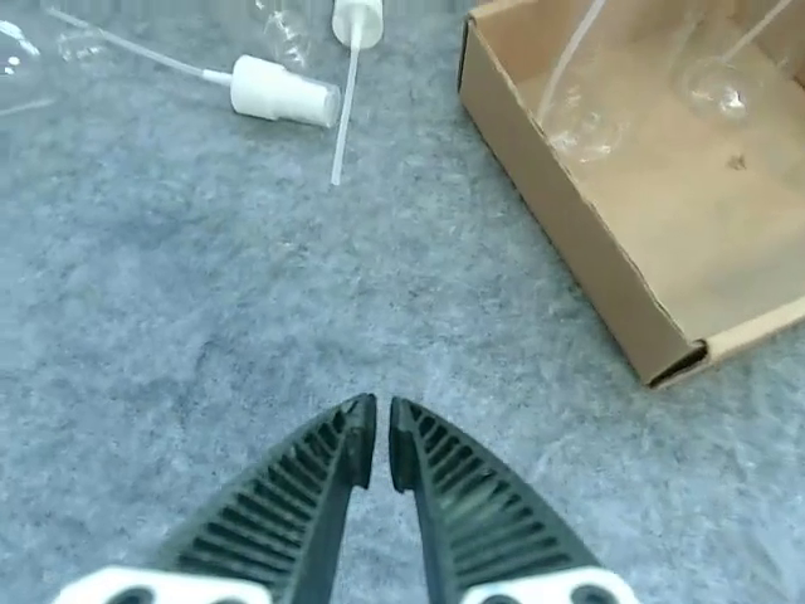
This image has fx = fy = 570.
Operator: Which half of the picture would contain the white cap seen at (264, 91), right or left, after a flip that keeps the top and bottom edges where they are?
Robot: right
Operator: If a printed copy of the photo were rotated by 180 degrees twice, where would the cardboard box seen at (681, 242) be, right or left?
Robot: right
